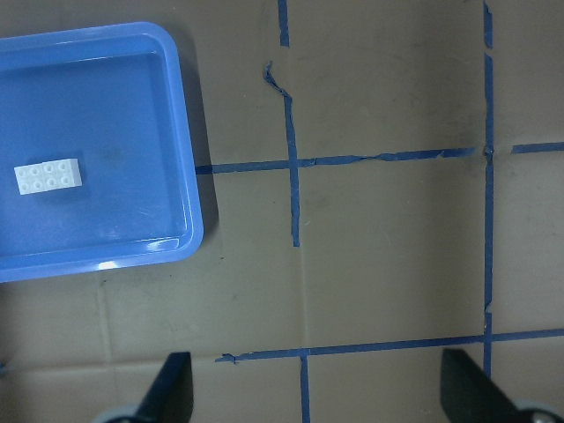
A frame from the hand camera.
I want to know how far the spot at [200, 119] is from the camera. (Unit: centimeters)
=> About 47.9 cm
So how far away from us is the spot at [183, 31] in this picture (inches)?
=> About 18.3 in
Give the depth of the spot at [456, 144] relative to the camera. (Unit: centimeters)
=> About 48.9 cm
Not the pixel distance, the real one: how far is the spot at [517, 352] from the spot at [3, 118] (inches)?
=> About 27.4 in
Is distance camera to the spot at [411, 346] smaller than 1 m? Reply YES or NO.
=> YES
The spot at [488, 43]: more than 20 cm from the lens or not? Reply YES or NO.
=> YES
